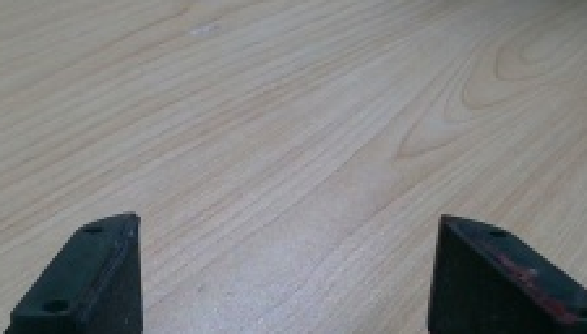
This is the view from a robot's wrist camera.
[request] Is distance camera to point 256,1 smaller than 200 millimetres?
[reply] No
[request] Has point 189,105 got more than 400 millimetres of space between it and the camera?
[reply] No
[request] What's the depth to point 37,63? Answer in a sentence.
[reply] The camera sees point 37,63 at a depth of 217 millimetres.
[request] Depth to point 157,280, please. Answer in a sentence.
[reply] Along the camera's viewing axis, point 157,280 is 146 millimetres out.
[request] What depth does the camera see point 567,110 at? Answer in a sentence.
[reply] From the lens, point 567,110 is about 235 millimetres away.
